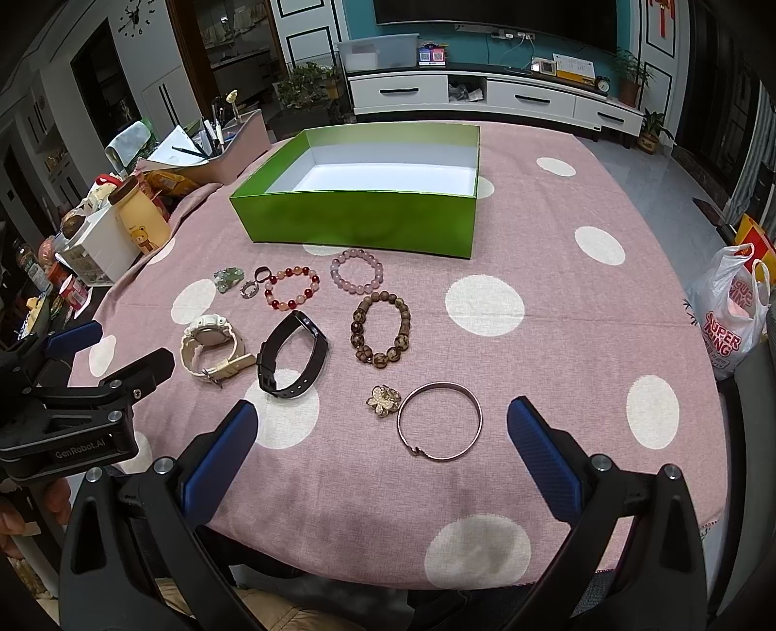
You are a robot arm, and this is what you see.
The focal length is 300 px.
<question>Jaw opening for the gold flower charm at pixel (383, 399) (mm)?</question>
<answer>21 millimetres</answer>
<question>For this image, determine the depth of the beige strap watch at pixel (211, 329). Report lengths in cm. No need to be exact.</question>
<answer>24 centimetres</answer>
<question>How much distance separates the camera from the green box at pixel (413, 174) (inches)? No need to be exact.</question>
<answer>16 inches</answer>
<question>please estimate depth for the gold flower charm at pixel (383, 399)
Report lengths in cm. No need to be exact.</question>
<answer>21 centimetres</answer>
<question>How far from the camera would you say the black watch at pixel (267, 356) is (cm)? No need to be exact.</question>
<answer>24 centimetres</answer>
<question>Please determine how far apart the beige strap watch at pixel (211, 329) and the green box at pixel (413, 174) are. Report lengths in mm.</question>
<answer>336 millimetres</answer>
